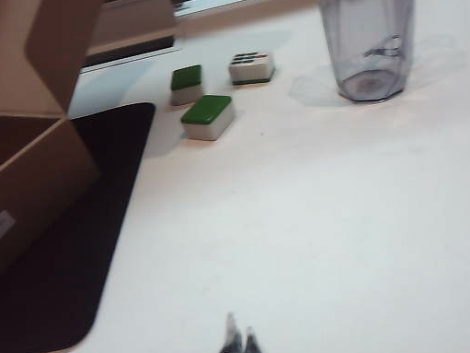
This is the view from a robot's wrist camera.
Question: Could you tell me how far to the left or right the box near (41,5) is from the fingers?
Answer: 162 mm left, approximately.

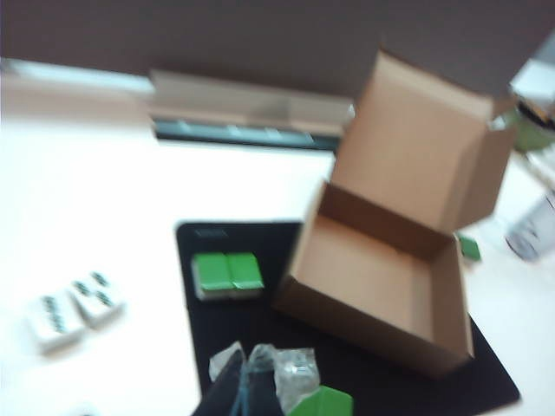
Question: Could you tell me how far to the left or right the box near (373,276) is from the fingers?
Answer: 121 mm right, approximately.

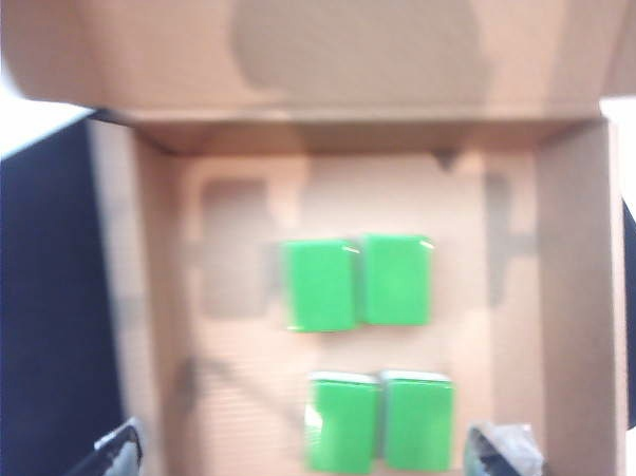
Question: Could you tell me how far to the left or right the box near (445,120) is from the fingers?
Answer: 48 mm right, approximately.

